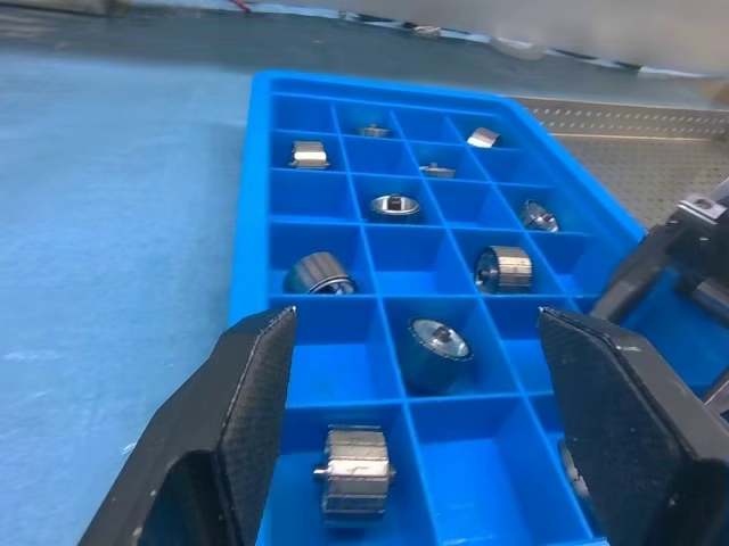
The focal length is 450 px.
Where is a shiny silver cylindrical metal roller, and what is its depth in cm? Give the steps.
Pixel: (317, 273)
Endpoints: (288, 272), (348, 273)
Size in pixels = √((348 - 288)² + (273 - 272)²) = 60 px
Physical size ≈ 3.1 cm
Depth = focal length · physical size / size in pixels = 450 · 3.1 / 60 = 23.2 cm
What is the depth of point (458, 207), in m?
0.322
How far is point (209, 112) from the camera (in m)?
0.400
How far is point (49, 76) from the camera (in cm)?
40.7
